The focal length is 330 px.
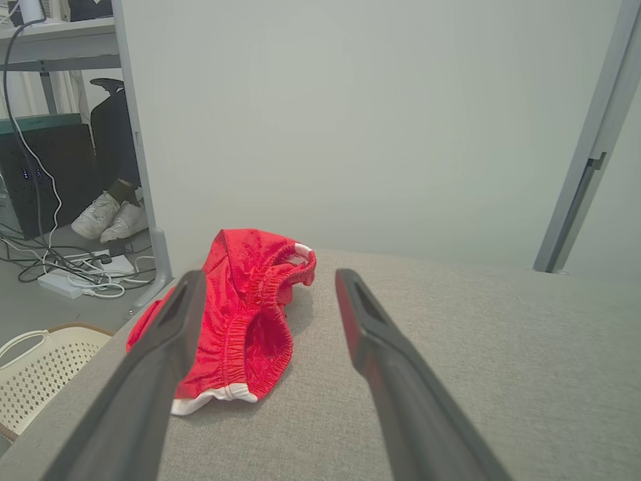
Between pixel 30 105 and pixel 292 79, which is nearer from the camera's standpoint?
pixel 292 79

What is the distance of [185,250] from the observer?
0.916 m

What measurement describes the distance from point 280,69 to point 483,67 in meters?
0.392

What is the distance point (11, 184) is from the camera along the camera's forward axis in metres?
1.180

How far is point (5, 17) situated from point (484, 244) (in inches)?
55.81

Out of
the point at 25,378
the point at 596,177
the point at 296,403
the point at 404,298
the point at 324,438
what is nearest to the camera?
the point at 324,438

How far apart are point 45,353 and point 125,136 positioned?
108.1 cm

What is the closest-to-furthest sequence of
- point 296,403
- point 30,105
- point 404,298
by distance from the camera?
1. point 296,403
2. point 404,298
3. point 30,105

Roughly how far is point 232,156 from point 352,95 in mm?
305

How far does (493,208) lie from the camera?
74.9 centimetres

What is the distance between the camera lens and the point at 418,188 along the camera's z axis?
75.5 cm

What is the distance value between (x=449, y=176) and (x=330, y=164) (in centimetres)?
25.3

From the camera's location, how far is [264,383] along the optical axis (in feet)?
0.851

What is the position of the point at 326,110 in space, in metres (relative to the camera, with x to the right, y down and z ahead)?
(0.012, -0.277, 0.718)

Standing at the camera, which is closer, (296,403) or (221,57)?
(296,403)

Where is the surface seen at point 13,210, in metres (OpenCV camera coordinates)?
(-1.296, -0.132, 1.215)

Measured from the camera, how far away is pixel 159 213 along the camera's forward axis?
880 millimetres

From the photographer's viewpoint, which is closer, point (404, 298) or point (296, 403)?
point (296, 403)

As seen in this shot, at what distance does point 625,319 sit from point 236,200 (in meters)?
0.733

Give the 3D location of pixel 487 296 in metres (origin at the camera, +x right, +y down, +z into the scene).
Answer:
(0.199, 0.067, 0.415)

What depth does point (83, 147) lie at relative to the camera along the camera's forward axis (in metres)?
1.349

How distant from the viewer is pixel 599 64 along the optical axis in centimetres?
62.7

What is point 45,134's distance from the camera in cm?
120.5
